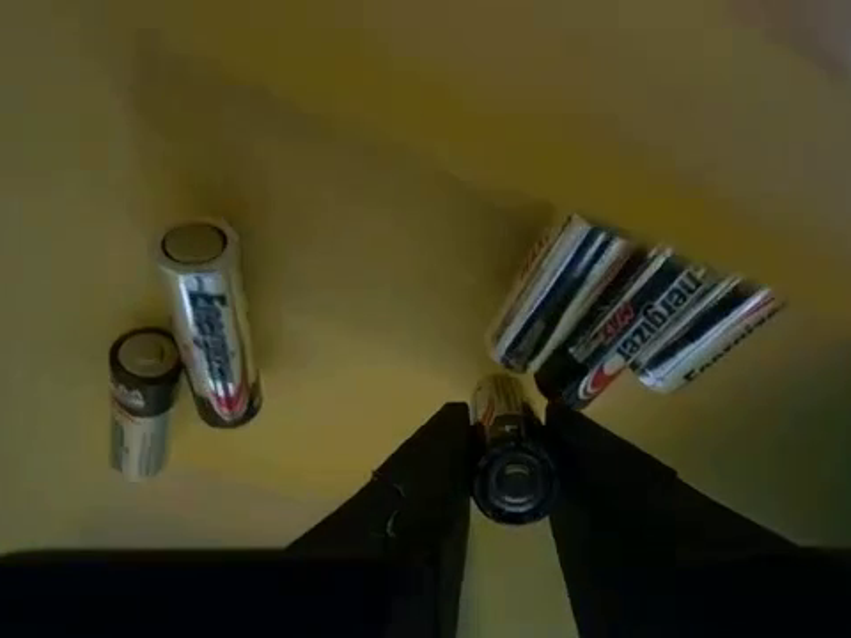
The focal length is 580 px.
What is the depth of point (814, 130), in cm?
8.5
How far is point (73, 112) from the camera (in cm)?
8.7
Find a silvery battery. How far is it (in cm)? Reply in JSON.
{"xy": [197, 250], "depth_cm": 9.8}
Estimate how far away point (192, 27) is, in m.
0.077
